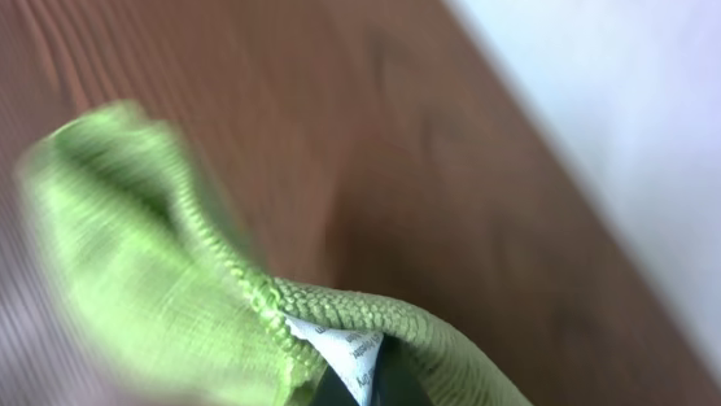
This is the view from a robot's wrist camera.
The distance between the lens and the spot at (591, 236) is 38 cm.
The distance from the spot at (594, 305) to the spot at (607, 105) is 17 cm.
By my estimate, the spot at (302, 167) is 33 cm from the camera.
The distance between the lens and the spot at (607, 105) is 35 cm.
The spot at (589, 313) lies at roughly 36 cm from the camera.
From the viewpoint of this photo, the spot at (616, 241) is 38 cm away.
